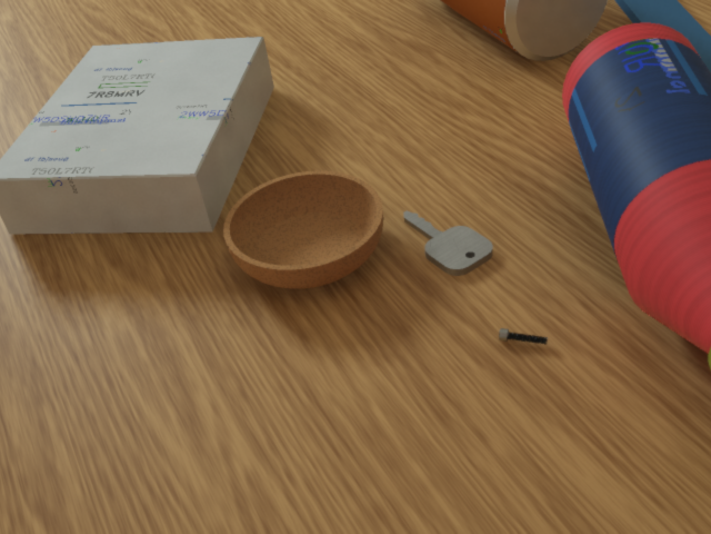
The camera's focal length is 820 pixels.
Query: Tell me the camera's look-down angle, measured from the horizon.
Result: 40 degrees
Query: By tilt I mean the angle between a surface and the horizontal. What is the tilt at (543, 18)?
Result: 90 degrees
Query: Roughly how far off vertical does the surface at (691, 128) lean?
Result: 86 degrees
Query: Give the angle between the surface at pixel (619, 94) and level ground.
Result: 36 degrees
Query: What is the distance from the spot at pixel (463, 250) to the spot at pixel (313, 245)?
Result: 6.5 cm
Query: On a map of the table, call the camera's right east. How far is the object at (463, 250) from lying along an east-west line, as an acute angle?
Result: 54 degrees
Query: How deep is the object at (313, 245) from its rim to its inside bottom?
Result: 1.6 cm
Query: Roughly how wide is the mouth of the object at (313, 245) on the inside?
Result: 6.2 cm
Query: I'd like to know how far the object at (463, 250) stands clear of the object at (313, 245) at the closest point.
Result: 1.3 cm
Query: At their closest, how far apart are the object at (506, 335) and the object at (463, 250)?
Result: 3.6 cm
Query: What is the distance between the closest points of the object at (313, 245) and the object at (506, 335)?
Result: 6.3 cm
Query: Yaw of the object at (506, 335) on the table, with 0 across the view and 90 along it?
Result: 18 degrees
